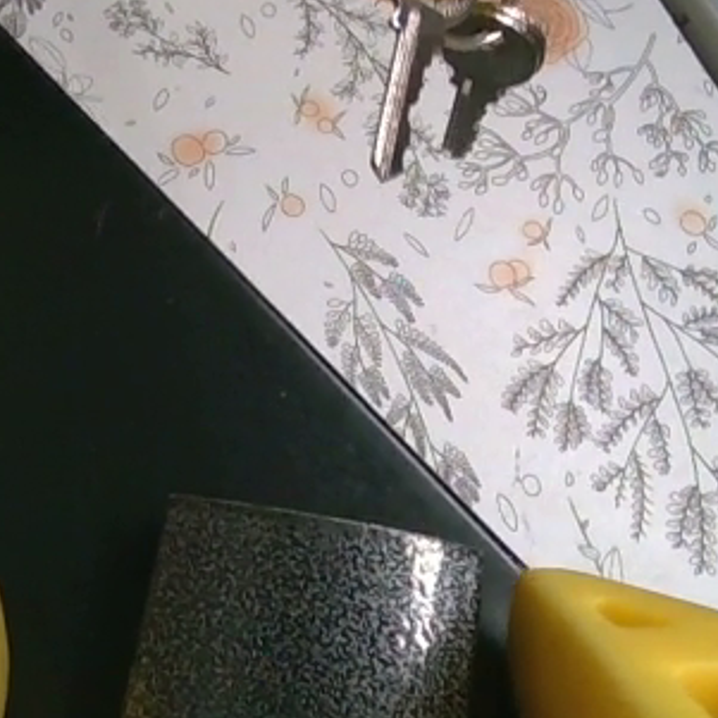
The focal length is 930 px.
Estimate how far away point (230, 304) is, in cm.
11.5
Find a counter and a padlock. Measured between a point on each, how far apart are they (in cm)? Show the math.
Counter: pixel (664, 323), depth: about 29.8 cm
Padlock: pixel (294, 681), depth: about 8.2 cm
Gap across the image: about 13.3 cm
Depth gap = 29.8 - 8.2 = 21.6 cm
Total distance = sqrt(gap across the image^2 + depth gap^2) = sqrt(13.3^2 + 21.6^2) = 25.4 cm
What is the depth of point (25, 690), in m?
0.093
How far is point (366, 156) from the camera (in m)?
0.326
